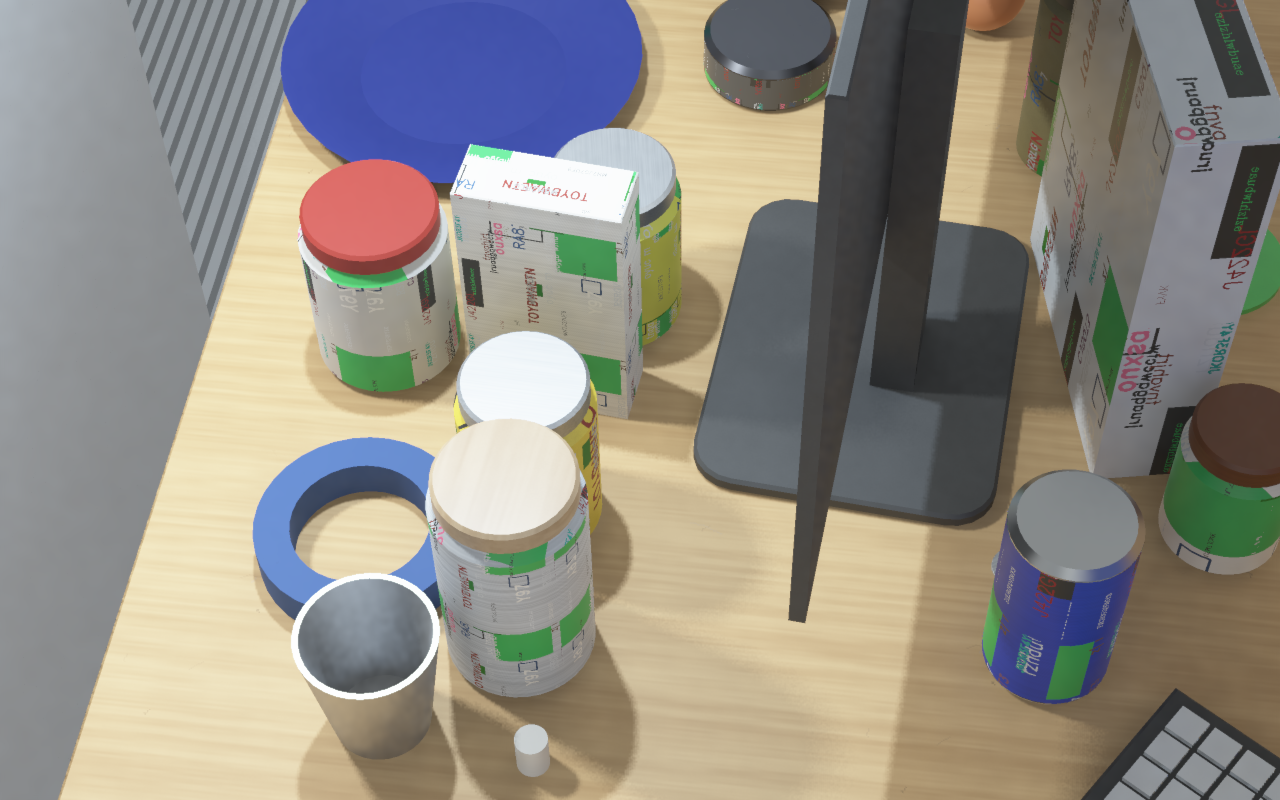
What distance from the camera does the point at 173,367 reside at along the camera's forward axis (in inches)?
79.14

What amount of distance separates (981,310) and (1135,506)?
25.0 centimetres

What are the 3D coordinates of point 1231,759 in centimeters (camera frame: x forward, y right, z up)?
(107.9, 29.4, -17.9)

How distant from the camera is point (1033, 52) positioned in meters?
1.295

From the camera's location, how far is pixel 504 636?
1.074 meters

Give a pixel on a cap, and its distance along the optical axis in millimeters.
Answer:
(532, 750), 1081 millimeters

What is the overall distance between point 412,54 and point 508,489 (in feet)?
1.593

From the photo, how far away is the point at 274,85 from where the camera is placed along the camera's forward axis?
8.328ft

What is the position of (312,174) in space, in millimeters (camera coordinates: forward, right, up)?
(1364, -206, 142)

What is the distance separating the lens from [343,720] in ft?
3.500

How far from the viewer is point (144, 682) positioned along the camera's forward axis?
3.727 ft

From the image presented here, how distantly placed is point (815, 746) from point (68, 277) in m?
0.861

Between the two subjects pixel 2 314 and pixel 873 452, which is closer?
pixel 873 452

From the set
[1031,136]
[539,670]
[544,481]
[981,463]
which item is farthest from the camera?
[1031,136]

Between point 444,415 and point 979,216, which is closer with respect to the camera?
point 444,415

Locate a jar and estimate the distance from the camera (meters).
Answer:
(512, 556), 1.026 meters

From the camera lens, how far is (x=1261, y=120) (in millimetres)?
1012

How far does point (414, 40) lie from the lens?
1433 mm

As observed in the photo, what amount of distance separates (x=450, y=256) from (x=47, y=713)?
29.05 inches
